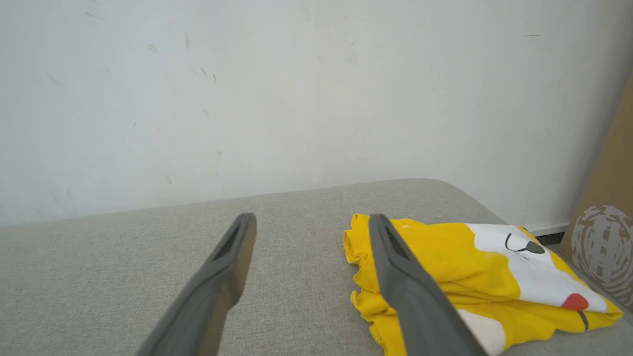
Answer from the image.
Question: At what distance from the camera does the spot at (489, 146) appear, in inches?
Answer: 26.4

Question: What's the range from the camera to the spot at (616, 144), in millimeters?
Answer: 607

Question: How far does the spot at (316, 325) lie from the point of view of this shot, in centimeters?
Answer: 24.8

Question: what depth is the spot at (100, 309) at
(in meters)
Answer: 0.271

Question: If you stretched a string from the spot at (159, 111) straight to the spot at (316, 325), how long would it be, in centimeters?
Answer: 51.3

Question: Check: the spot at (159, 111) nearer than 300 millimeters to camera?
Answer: No.

